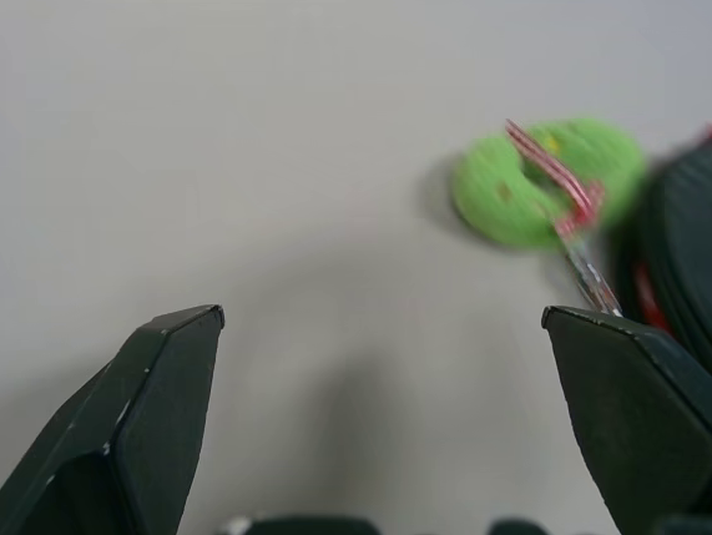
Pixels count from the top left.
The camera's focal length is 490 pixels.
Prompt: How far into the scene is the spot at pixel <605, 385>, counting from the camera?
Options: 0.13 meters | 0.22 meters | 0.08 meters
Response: 0.08 meters

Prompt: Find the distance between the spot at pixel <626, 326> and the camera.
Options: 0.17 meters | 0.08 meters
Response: 0.08 meters

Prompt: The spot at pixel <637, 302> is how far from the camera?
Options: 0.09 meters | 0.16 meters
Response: 0.16 meters

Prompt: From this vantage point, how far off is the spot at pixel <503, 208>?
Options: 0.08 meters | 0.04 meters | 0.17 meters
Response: 0.17 meters

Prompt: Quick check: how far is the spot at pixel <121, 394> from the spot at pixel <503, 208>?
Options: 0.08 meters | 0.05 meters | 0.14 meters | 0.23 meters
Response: 0.14 meters

